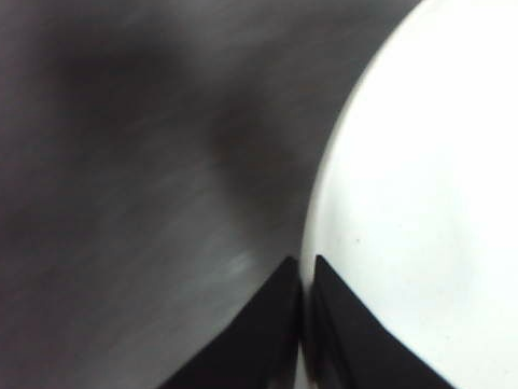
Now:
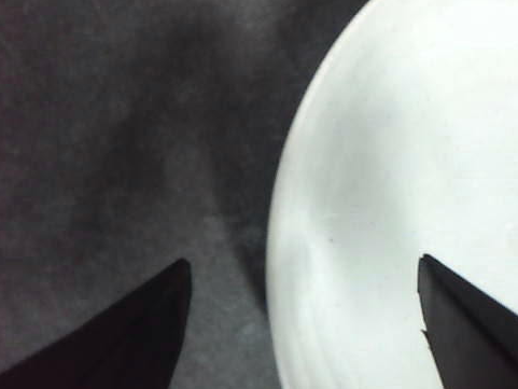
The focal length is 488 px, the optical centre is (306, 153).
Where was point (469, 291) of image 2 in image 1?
on the gripper
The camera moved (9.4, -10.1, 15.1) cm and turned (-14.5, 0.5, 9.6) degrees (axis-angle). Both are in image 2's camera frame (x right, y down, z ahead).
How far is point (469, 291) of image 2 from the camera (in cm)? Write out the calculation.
Match in image 1: it moves with the camera, so can't triangulate
Depth ≈ 10.1 cm
